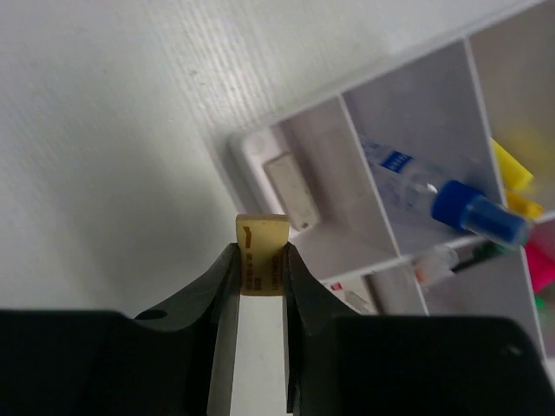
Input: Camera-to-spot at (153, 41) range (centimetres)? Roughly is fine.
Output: ~21cm.
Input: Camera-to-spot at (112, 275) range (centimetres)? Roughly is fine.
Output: ~23cm.
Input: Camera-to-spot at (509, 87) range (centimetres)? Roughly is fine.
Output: ~18cm.
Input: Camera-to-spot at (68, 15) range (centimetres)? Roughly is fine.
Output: ~19cm.
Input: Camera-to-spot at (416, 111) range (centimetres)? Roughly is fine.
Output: ~18cm.
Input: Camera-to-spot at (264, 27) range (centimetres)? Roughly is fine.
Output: ~22cm.
